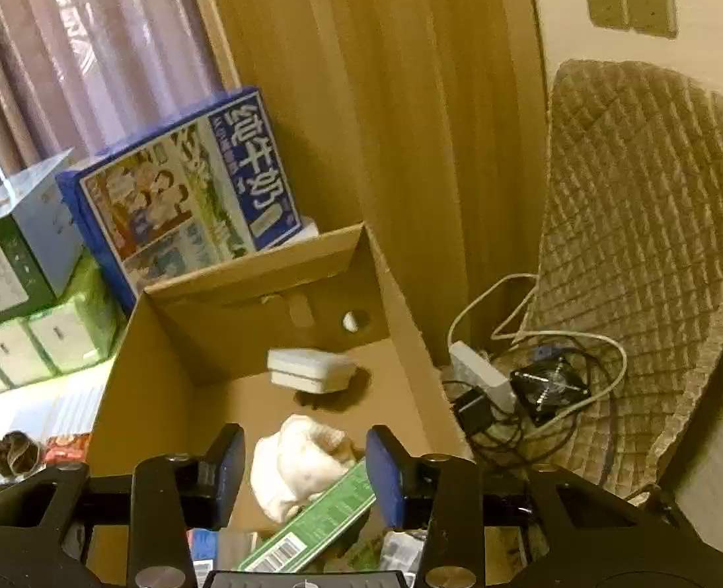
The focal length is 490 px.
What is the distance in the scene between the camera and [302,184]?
0.756 metres

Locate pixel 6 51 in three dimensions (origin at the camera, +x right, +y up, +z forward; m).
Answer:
(-1.053, 0.772, 1.095)

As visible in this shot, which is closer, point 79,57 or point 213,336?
point 213,336

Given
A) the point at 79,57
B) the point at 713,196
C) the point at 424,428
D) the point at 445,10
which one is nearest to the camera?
the point at 424,428

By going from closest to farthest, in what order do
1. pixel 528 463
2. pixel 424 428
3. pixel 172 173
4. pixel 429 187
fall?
pixel 424 428 < pixel 172 173 < pixel 528 463 < pixel 429 187

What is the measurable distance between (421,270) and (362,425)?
1.717 feet

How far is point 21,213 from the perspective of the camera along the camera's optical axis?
465 mm

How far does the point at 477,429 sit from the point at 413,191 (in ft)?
1.343

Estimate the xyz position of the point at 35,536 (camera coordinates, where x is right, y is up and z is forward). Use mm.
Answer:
(-47, -35, 54)

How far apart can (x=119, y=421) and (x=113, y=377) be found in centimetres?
3.4

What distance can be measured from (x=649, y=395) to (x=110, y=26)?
1.586 metres

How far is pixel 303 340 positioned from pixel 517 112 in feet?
1.928

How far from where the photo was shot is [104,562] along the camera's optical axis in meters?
0.207

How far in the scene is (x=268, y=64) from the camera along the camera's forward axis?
65.0 centimetres

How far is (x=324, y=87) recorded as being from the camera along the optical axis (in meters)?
0.691

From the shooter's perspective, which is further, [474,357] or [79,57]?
[79,57]

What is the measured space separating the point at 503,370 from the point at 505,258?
22.8cm

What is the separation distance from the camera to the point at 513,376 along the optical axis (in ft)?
2.721

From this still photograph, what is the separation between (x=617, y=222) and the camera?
626 mm

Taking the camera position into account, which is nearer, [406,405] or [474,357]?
[406,405]

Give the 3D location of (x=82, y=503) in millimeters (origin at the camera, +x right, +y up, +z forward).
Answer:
(-50, -38, 73)

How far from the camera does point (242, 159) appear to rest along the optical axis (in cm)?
62.9

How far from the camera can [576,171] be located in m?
0.687
